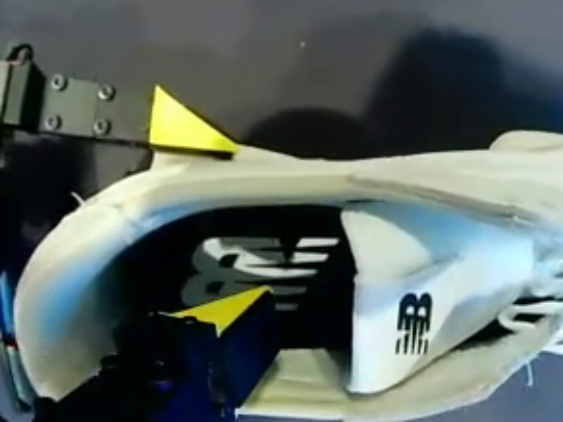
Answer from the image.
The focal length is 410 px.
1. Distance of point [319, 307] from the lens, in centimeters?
~15.0 centimeters
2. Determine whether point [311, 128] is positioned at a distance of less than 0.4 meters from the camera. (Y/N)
Y
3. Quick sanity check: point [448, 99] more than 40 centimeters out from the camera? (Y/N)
N
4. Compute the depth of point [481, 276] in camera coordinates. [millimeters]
~100 millimeters
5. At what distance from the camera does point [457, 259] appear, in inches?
~3.8 inches
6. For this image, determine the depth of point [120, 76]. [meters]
~0.184 meters
